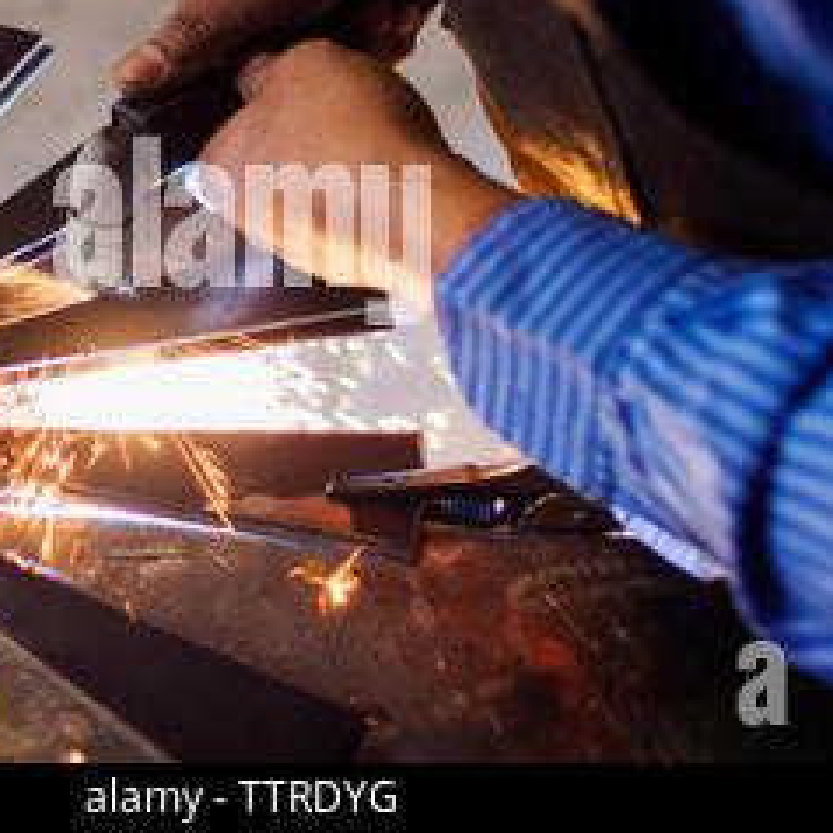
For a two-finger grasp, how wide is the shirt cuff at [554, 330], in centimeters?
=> 7.5
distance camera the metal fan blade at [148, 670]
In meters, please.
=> 0.632
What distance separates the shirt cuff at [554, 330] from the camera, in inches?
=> 20.8
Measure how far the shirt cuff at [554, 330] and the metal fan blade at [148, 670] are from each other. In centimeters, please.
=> 24.1
